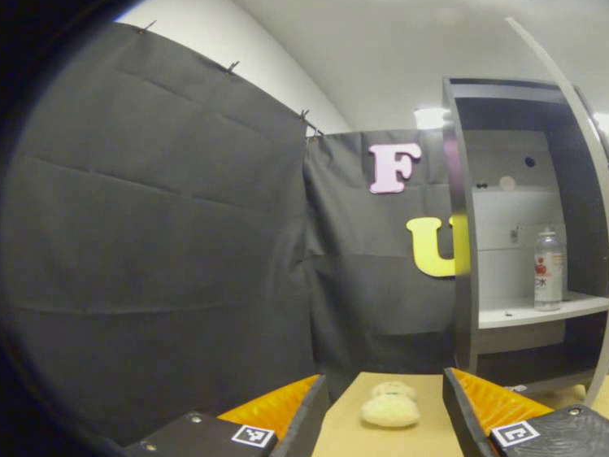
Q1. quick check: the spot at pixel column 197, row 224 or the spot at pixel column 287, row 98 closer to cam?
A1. the spot at pixel column 197, row 224

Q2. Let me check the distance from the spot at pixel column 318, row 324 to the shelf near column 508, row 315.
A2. around 871 mm

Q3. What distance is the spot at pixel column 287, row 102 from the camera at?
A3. around 1887 mm

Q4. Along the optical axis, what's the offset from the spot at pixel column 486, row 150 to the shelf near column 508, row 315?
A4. around -285 mm

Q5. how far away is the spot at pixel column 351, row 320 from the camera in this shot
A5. around 1073 mm

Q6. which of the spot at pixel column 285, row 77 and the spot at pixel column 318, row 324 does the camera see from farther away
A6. the spot at pixel column 285, row 77

